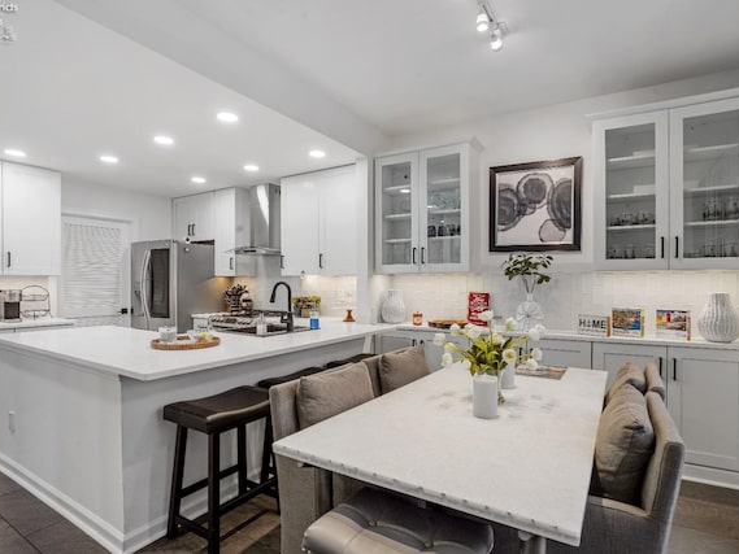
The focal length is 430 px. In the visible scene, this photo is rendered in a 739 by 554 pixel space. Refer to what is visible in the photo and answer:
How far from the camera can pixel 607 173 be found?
3.31 metres

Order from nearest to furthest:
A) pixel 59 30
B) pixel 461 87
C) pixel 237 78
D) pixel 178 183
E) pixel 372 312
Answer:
pixel 59 30 < pixel 237 78 < pixel 461 87 < pixel 372 312 < pixel 178 183

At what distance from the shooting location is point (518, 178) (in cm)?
386

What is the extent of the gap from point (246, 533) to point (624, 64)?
391 cm

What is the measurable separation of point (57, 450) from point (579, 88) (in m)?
4.44

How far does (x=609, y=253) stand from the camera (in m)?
3.30

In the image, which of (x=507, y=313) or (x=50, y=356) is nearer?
(x=50, y=356)

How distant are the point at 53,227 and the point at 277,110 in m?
3.26

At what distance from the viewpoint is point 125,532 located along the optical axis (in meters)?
2.12

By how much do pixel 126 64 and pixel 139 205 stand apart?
382cm

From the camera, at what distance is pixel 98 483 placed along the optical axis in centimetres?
226

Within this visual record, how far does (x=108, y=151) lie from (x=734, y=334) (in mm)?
5311

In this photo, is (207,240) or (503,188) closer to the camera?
(503,188)

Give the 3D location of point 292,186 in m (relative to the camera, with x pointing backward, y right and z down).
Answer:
(-4.88, -0.87, -1.03)

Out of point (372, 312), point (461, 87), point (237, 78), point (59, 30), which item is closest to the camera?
point (59, 30)

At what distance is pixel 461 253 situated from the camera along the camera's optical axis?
390 centimetres

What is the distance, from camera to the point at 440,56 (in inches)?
116

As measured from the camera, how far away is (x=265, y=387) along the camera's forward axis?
2.67 m

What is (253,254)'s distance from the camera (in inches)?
215

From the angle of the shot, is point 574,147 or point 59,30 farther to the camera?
point 574,147

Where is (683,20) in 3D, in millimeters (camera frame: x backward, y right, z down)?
(-2513, 1898, -1552)

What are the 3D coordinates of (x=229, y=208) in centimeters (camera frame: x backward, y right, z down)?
(-551, -179, -88)

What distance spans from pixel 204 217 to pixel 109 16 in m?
3.83
